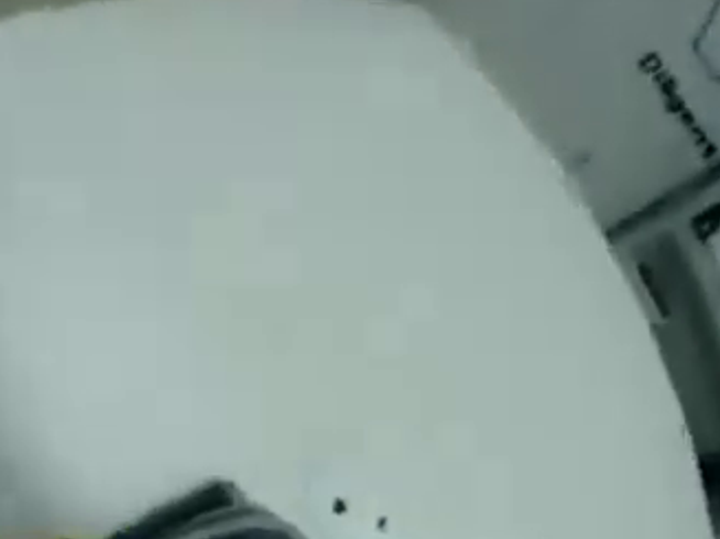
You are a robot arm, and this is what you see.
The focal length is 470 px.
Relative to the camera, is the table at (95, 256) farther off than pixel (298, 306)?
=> Nope
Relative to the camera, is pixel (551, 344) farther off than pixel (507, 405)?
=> Yep
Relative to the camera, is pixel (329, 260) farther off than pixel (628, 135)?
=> Nope
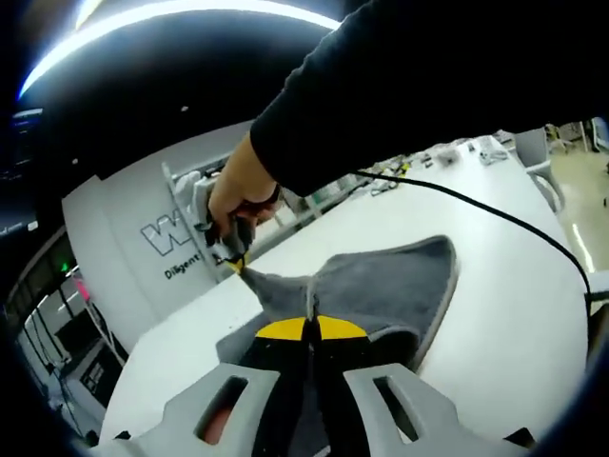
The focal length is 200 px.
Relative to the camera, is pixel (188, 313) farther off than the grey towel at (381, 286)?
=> Yep
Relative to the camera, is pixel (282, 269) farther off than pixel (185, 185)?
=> Yep
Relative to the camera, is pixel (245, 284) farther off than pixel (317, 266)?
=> Yep
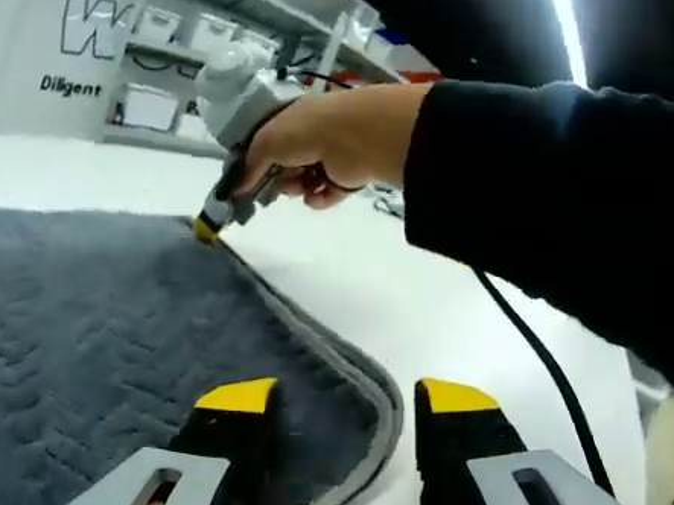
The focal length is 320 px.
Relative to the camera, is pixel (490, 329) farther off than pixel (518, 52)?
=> Nope
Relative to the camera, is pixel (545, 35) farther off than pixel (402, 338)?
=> Yep
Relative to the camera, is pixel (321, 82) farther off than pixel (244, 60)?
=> Yep
